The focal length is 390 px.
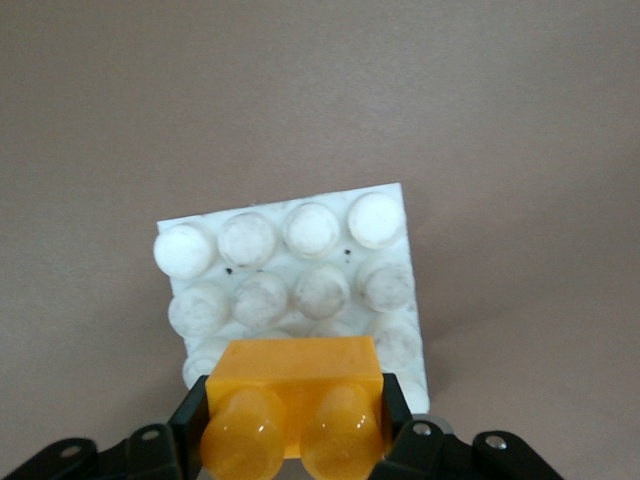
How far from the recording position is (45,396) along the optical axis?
0.718 ft

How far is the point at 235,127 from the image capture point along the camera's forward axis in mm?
196

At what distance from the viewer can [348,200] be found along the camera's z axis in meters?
0.190

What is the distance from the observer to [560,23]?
0.614 ft

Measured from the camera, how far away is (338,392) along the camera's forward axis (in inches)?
5.22

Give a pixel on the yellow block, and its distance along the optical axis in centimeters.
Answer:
(295, 401), 13.6 centimeters

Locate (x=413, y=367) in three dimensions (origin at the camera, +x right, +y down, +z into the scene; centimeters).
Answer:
(4.4, 6.0, 18.7)

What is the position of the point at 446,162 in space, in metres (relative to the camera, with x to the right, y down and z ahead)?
(0.063, -0.042, 0.197)

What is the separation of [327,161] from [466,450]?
140 mm

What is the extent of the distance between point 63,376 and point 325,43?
0.229 m

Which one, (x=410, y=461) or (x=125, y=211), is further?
(x=125, y=211)

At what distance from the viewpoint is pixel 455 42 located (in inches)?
7.43

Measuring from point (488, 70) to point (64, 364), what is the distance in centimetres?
27.5

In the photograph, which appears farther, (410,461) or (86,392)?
(86,392)

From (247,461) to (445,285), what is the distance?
132mm

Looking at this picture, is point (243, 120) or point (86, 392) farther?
point (86, 392)

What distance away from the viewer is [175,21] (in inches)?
7.45

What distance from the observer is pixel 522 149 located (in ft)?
0.642
